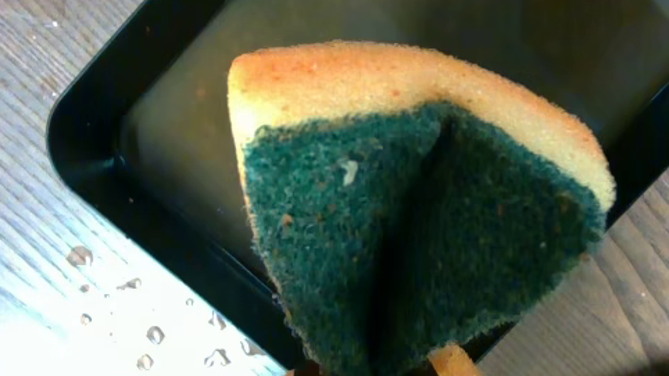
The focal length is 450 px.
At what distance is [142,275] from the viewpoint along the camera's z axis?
8.67 inches

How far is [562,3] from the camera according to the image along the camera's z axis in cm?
19.7

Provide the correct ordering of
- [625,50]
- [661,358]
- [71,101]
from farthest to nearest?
[661,358] > [625,50] > [71,101]

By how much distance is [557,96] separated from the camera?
20.2 cm

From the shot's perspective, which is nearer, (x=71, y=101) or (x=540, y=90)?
(x=71, y=101)

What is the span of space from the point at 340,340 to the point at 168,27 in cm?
16.0

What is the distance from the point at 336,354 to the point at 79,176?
0.151 m

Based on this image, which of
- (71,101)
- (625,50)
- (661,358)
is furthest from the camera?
(661,358)

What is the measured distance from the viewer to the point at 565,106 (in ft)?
0.665

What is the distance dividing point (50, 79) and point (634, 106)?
26.9cm

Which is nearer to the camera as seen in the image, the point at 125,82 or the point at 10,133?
the point at 125,82

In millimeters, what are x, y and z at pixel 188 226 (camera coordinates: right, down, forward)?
(-67, 18, 212)

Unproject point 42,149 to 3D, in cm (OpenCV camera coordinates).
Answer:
(-13.3, -1.8, 21.4)

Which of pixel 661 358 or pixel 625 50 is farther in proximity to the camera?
pixel 661 358

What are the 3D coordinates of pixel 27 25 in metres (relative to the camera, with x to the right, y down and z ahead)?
(-0.135, -0.072, 0.207)

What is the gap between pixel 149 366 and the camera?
8.90 inches

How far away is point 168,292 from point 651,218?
23.9cm

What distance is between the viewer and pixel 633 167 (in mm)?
186

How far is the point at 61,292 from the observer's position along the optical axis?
0.222 meters

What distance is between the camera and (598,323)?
0.720 ft

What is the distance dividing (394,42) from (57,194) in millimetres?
170

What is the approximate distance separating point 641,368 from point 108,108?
0.285m

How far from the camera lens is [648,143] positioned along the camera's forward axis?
187mm
